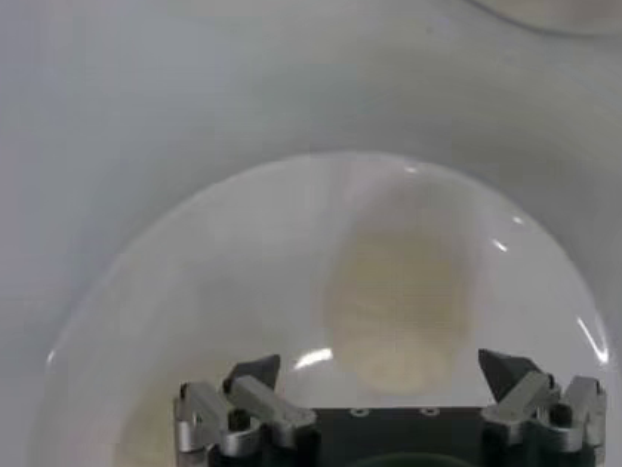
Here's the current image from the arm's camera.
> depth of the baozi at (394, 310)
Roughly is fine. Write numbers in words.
Twenty-seven centimetres
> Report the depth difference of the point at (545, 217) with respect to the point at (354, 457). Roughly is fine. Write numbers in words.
Fifteen centimetres
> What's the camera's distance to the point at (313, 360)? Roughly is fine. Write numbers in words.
Twenty-six centimetres
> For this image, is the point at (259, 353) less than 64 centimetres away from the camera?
Yep
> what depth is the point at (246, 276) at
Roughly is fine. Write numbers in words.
Twenty-five centimetres
